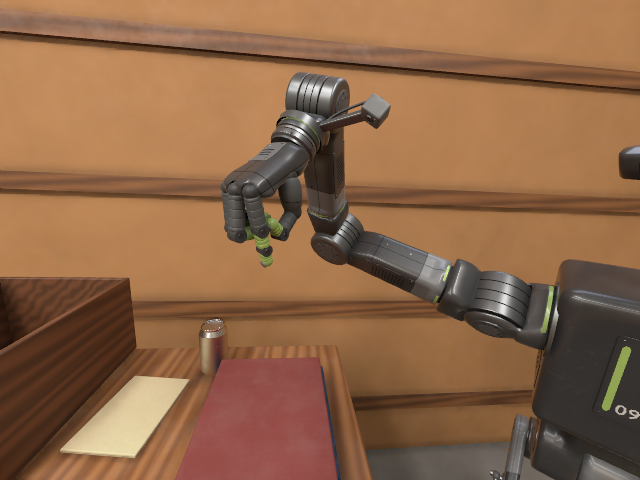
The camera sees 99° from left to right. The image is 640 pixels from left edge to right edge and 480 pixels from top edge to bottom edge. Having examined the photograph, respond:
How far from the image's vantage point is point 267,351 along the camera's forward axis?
29.59 inches

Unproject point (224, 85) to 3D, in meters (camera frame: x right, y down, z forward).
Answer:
(-0.331, -0.535, 0.951)

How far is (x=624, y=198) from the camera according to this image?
117.4cm

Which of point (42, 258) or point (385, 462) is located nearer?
point (42, 258)

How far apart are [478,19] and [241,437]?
1414 mm

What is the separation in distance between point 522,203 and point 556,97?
42.0cm

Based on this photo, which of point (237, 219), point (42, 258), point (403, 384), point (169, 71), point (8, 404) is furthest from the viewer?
point (403, 384)

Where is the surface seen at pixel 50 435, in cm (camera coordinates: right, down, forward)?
(-46.9, 34.0, 47.7)

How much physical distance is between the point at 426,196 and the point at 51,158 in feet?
4.459

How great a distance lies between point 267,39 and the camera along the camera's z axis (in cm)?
91.7

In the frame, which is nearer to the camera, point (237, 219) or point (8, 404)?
point (237, 219)

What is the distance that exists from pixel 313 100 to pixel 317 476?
1.646ft

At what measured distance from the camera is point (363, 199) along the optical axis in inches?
41.88

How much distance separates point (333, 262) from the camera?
2.022ft

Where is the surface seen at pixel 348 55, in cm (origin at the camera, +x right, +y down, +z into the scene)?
(9.9, -63.9, 95.1)

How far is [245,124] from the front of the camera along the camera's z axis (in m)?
0.984

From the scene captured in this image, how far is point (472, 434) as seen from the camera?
139.6cm

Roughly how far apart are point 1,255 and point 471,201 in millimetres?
1785

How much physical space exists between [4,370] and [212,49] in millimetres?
970

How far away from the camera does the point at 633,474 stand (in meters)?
0.434

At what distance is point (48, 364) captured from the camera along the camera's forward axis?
470 mm

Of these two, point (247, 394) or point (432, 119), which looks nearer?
point (247, 394)

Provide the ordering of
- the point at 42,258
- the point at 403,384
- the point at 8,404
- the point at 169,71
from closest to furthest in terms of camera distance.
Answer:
the point at 8,404 < the point at 169,71 < the point at 42,258 < the point at 403,384
